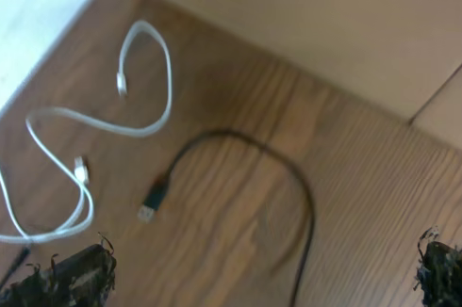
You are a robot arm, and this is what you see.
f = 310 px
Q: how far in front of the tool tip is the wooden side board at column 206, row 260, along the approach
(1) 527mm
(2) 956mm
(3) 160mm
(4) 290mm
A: 3
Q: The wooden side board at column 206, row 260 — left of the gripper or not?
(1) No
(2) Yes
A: 2
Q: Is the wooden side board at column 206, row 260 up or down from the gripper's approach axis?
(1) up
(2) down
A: 2
